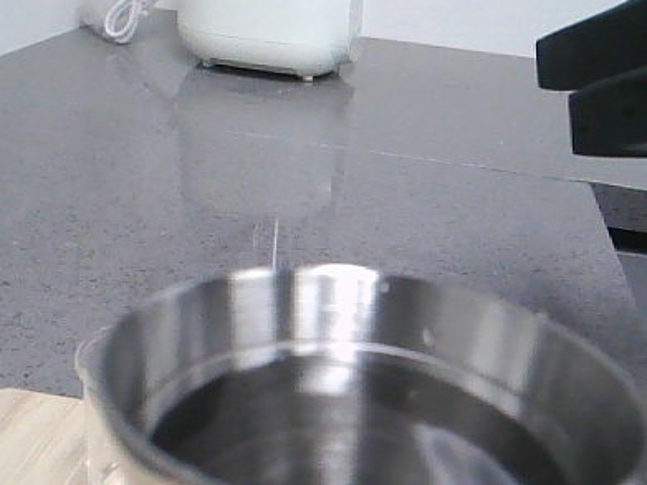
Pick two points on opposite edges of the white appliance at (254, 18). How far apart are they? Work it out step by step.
True size ≈ 20.8 cm
Edge pixels: (177, 18), (359, 18)
Apparent size = 359 - 177 = 182 px
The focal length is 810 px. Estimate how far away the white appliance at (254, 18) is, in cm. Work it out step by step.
Depth = focal length * true size / apparent size = 810 * 20.8 / 182 = 92.6 cm
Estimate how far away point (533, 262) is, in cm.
55.8
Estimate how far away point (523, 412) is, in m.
0.106
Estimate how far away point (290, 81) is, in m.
0.948
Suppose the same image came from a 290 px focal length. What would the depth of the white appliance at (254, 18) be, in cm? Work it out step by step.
Depth = focal length * true size / apparent size = 290 * 20.8 / 182 = 33.1 cm
